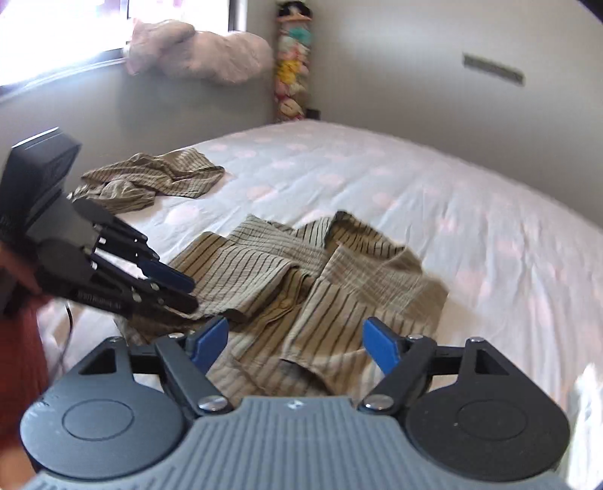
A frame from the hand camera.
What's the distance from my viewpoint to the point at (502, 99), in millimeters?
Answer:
1245 mm.
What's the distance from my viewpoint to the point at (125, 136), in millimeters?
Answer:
1312 mm.
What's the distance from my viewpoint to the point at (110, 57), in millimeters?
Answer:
986 mm.
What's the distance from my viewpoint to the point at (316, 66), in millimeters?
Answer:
1937 mm.
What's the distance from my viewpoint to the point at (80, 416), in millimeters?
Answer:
39 mm.
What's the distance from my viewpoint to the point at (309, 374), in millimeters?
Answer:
244 mm.
